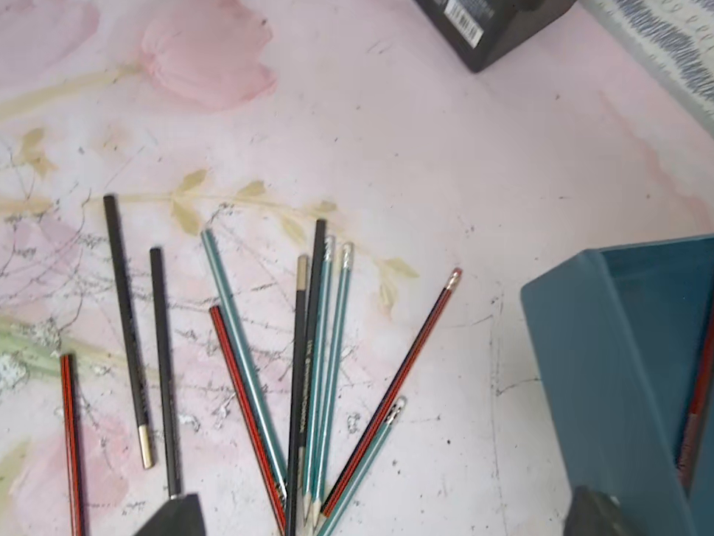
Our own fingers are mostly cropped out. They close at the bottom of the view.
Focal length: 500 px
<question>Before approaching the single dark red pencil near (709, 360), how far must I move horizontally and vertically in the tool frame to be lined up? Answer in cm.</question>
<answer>15.9 cm right, then 6.9 cm down</answer>
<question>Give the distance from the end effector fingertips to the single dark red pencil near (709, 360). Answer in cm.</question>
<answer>21.7 cm</answer>
